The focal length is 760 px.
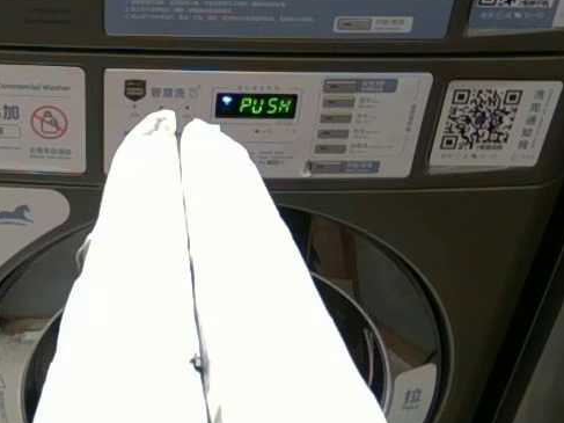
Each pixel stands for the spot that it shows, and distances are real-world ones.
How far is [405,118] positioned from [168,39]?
0.22 m

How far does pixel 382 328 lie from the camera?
856 mm

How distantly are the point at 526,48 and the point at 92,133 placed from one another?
370mm

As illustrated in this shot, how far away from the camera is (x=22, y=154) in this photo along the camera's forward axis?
65.4 centimetres

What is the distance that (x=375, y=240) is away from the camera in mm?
783

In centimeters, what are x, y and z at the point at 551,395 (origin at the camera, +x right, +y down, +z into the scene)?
(29.2, 20.4, 94.4)

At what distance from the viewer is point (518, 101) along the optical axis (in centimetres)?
72.3

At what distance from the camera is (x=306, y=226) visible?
2.492ft

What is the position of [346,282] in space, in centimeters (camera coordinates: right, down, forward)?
(6.2, 7.0, 81.3)

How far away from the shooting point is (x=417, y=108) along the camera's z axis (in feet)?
2.30

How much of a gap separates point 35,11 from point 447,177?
1.320 feet

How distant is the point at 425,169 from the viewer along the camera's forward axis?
2.435ft

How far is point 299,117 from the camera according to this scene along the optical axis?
2.231 ft

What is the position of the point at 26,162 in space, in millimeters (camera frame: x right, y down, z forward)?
(-228, -44, 659)

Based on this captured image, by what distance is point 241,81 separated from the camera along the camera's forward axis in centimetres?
64.9

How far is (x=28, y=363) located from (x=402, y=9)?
517 mm

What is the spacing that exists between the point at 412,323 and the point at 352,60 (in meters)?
0.32

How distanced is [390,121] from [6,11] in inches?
13.43
